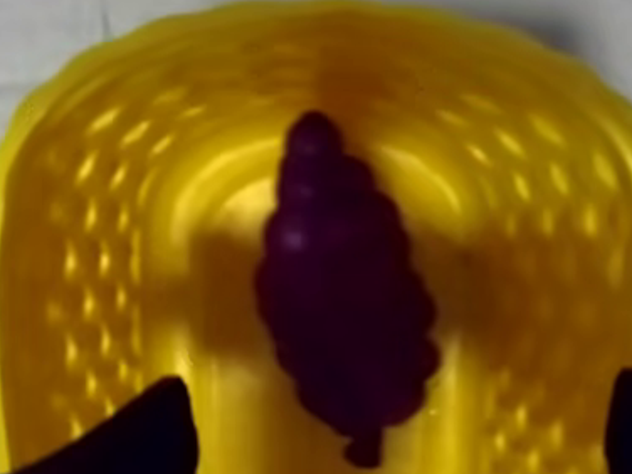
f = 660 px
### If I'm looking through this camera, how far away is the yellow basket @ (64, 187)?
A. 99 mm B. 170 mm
B

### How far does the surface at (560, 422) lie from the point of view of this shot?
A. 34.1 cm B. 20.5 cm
B

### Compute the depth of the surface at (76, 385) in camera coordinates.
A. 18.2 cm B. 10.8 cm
A

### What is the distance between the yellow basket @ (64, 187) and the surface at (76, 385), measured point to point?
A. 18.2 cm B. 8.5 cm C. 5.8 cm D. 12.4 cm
C

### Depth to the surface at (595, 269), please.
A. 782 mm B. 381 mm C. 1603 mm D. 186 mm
D

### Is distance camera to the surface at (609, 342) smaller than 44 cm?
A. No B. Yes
B

